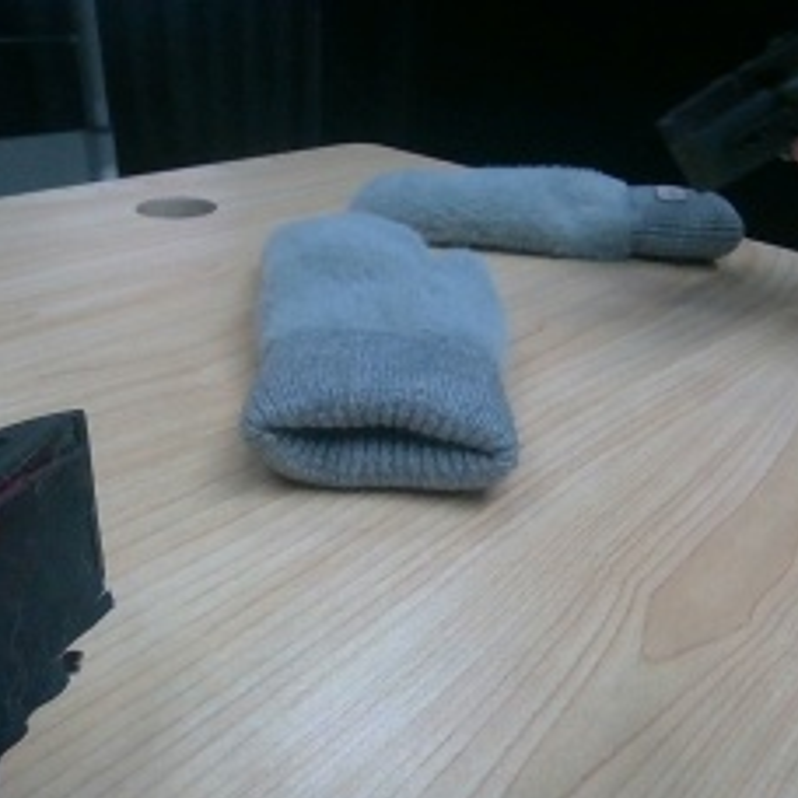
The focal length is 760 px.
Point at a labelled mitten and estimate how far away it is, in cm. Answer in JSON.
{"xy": [376, 411], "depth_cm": 21.7}
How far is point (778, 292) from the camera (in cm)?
40.7
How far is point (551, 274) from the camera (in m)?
0.409
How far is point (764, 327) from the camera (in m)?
0.364
